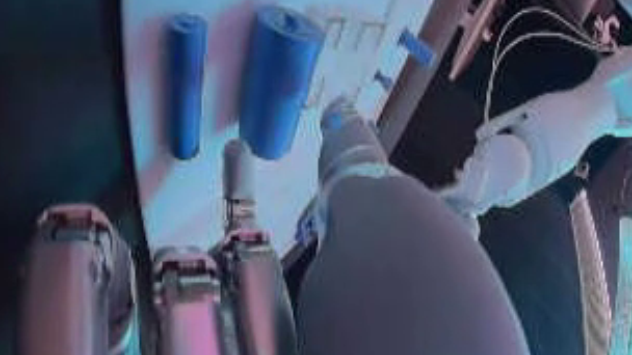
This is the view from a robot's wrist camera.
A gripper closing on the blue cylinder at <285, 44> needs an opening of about 30 mm.
